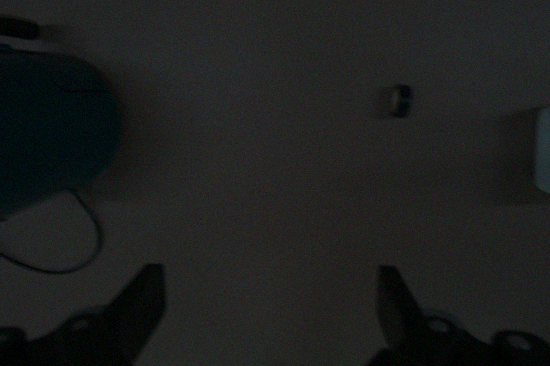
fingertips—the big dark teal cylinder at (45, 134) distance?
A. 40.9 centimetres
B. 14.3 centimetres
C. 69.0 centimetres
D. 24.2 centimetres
A

